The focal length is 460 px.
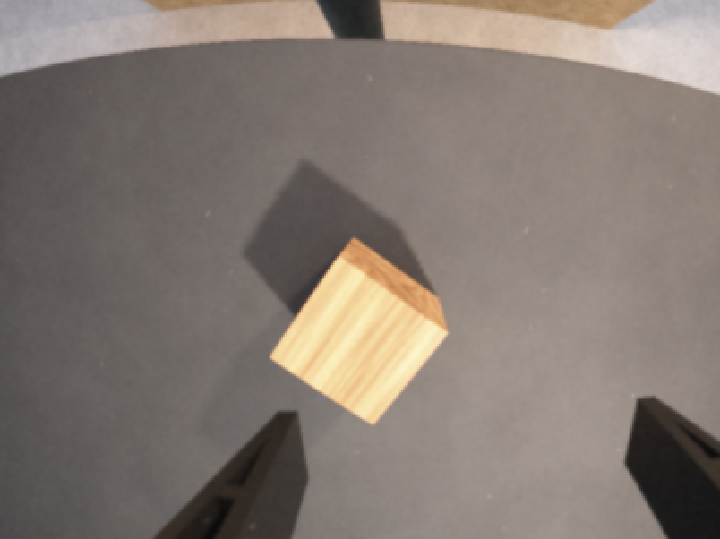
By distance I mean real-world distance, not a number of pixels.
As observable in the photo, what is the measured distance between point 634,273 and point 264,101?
241mm

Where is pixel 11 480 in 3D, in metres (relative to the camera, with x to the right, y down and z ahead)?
(-0.352, 0.201, 0.337)

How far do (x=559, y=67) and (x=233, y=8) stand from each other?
107.7 centimetres

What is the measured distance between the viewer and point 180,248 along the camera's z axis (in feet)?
0.88

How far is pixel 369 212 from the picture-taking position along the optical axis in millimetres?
254

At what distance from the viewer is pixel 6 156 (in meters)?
0.27

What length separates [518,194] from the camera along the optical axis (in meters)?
0.24

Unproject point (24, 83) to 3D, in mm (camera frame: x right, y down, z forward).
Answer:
(-247, -131, 257)

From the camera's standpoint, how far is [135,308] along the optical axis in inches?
11.04

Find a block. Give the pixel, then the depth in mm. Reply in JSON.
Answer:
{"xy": [362, 332], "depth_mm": 206}

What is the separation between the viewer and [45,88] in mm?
257

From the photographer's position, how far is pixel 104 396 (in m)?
0.30

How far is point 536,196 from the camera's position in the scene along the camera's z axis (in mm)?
243
